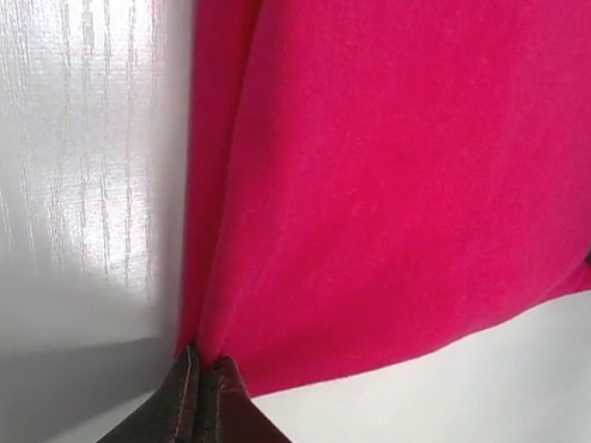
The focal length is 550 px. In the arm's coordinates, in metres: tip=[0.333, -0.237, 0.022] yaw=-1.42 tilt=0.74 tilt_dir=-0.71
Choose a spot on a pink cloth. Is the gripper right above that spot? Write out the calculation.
Pink cloth: at (421, 127)
Where the gripper would land: (200, 359)
Offset right in the picture: about 0.069 m
Offset up in the picture: about 0.058 m
Picture right, in the arm's axes = (cos(yaw), sin(yaw)) = (cos(-1.42), sin(-1.42)) = (0.150, -0.989)
Picture up, in the arm's axes = (-sin(yaw), cos(yaw)) = (0.989, 0.150)
Move = offset right * picture right + offset up * picture up = 0.069 * (0.150, -0.989) + 0.058 * (0.989, 0.150) = (0.068, -0.060) m
Target = tip + move = (0.333, -0.237) + (0.068, -0.060) = (0.401, -0.297) m
Distance to move = sqrt(0.068^2 + (-0.060)^2) = 0.091 m
Lined up (within 0.02 m)? 0.091 >= 0.02, so no
